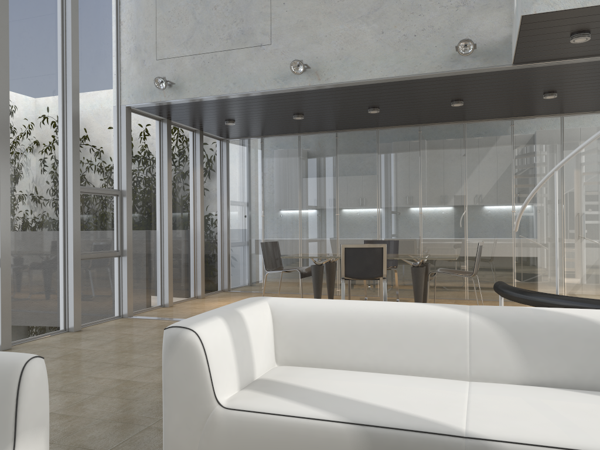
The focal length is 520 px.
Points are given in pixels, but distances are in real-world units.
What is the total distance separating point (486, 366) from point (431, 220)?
567 cm

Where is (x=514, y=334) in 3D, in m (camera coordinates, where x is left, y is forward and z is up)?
(-1.02, 2.49, -0.53)

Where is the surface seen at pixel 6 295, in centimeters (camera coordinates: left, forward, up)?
(277, 490, -67)

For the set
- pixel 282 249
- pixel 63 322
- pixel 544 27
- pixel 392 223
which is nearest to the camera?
pixel 544 27

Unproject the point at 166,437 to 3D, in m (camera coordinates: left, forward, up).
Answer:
(0.59, 2.30, -0.94)

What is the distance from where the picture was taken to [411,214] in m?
8.10

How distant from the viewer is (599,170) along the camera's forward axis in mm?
7255

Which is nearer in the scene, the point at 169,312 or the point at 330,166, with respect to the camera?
the point at 169,312

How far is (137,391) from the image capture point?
142 inches

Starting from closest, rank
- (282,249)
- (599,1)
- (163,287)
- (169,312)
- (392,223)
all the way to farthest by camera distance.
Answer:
(599,1), (169,312), (163,287), (392,223), (282,249)

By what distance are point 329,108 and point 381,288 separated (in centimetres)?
246

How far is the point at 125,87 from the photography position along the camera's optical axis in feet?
21.6

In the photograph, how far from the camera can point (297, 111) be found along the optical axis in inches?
277

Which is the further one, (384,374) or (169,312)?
(169,312)

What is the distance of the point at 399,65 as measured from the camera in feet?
17.8

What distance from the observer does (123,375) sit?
13.1ft

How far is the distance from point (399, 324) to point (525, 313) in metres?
0.61

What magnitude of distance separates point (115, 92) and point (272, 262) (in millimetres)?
3075

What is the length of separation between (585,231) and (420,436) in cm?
649

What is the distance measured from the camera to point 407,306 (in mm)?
2739

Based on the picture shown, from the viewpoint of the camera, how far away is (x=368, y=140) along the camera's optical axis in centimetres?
836

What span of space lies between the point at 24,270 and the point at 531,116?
685 cm

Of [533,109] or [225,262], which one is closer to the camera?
[533,109]
